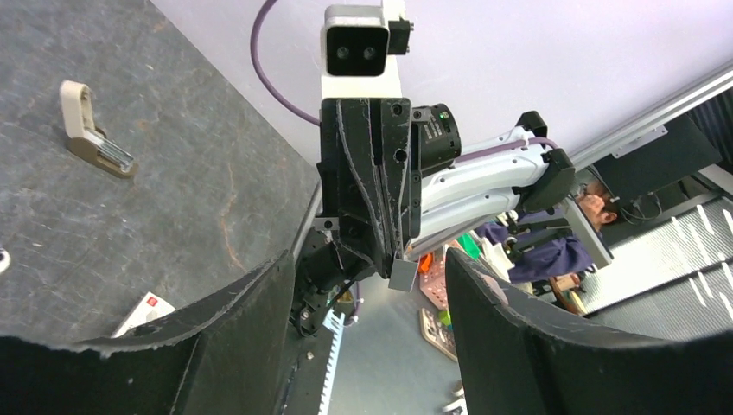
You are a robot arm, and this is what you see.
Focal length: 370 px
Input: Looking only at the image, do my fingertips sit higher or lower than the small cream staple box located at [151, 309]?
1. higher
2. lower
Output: 1
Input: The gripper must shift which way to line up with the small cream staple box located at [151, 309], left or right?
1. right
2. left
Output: 2
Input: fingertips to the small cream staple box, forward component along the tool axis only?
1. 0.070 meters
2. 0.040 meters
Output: 1
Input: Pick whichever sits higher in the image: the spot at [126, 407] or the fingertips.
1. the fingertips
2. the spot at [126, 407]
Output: 1
